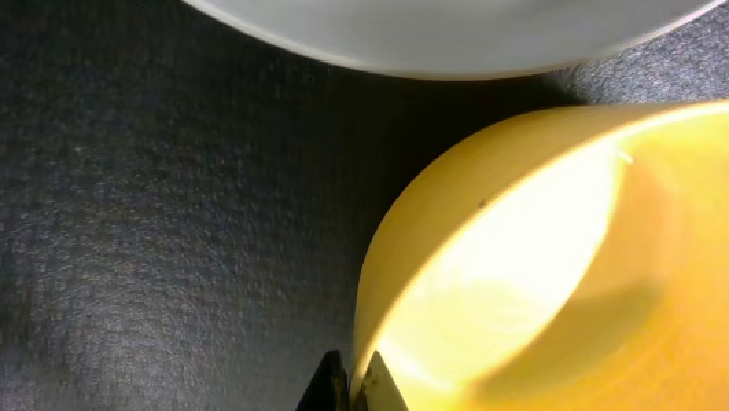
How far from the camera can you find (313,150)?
110mm

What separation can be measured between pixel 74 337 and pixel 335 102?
9.6 cm

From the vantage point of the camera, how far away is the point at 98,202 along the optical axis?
0.106 meters

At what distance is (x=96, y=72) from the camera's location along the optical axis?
0.309 ft

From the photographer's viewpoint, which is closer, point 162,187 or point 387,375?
point 387,375

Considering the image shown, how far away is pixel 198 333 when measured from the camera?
12.6cm

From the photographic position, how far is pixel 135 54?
0.094 meters

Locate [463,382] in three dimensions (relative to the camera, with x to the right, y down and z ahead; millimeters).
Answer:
(31, 56, 141)

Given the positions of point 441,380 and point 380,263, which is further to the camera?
point 441,380

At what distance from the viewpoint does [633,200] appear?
122 millimetres

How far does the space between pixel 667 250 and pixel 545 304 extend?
0.037 metres

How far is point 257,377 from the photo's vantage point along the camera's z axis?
0.450 feet

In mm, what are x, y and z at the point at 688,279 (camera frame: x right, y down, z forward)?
(93, 21, 127)

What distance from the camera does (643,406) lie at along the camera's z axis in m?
0.129

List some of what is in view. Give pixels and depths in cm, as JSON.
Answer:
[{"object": "yellow bowl", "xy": [575, 283], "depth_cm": 13.4}]

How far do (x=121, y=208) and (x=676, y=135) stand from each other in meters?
0.132

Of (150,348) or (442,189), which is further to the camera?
(150,348)

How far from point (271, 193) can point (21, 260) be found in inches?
2.52
